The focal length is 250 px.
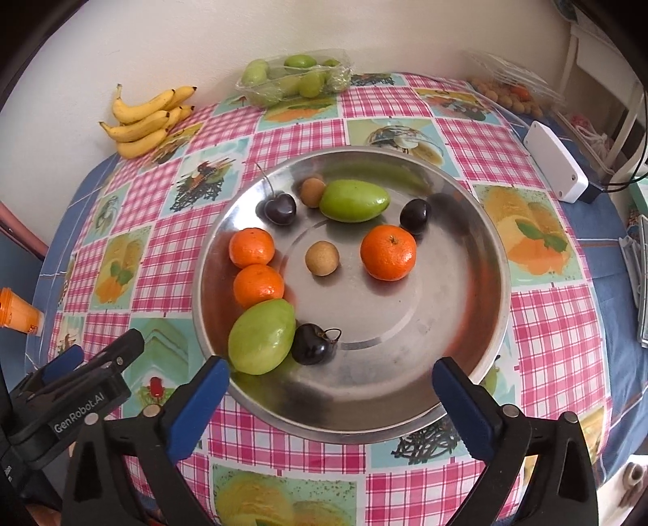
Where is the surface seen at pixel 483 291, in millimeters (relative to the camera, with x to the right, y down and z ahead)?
(112, 5, 155)

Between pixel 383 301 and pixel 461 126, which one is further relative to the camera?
pixel 461 126

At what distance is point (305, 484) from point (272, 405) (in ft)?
0.226

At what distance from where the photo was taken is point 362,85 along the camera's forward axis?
0.322 metres

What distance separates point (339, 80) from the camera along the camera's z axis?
0.281m

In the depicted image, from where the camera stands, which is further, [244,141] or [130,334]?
[244,141]

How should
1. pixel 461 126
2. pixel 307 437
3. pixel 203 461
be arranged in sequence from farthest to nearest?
pixel 461 126, pixel 203 461, pixel 307 437

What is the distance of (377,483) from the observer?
12.8 centimetres

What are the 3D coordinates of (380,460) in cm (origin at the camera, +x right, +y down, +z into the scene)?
(3.5, 11.9, 13.6)

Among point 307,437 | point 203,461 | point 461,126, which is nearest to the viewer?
point 307,437

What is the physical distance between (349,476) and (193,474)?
0.430 ft

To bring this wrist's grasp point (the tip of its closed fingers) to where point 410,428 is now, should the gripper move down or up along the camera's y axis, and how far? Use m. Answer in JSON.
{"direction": "down", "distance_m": 0.044}

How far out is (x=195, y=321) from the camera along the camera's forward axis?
0.526ft

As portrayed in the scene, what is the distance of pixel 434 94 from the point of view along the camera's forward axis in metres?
0.290

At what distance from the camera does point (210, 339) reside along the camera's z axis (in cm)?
15.6

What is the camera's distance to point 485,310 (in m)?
0.147

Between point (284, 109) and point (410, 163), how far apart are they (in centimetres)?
24.2

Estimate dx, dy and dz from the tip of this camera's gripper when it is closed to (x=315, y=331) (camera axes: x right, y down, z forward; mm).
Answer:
(-10, -7, 30)

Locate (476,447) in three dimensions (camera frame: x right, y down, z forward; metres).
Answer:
(0.049, 0.054, 0.059)

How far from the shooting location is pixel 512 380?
0.463 feet

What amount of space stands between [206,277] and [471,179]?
0.270 meters

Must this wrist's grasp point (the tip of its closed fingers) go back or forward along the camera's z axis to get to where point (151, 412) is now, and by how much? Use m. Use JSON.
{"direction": "back", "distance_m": 0.070}

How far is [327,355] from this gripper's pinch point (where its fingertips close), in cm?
3.0

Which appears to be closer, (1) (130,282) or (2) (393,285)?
(2) (393,285)

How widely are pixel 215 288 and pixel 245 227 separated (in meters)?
0.062

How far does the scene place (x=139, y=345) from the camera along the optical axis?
133mm

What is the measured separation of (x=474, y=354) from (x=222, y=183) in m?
0.303
